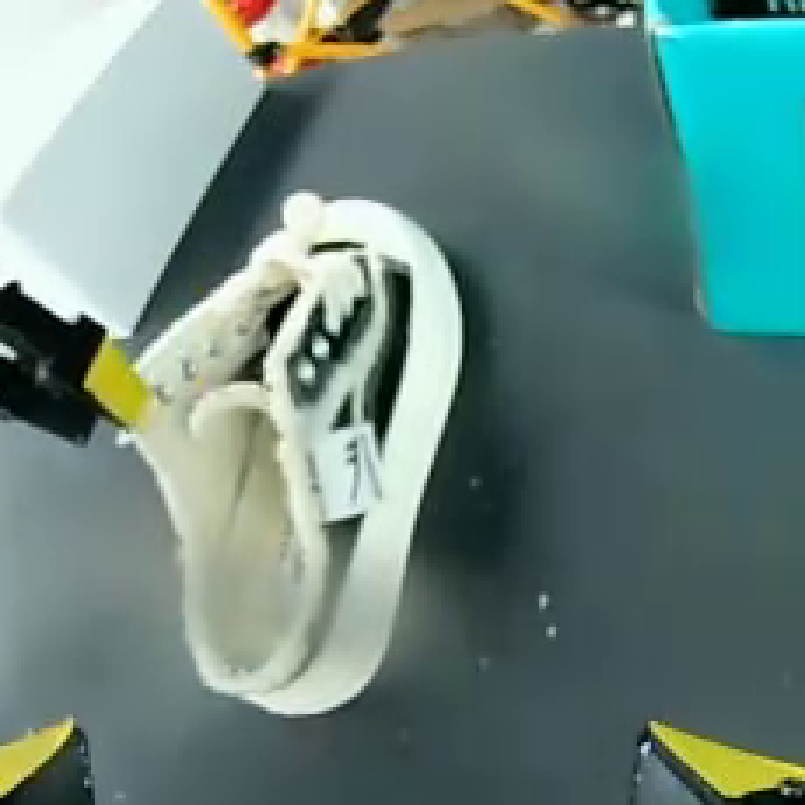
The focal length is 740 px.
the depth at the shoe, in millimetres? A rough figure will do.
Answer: 284 mm.
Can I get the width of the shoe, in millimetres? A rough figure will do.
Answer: 121 mm.
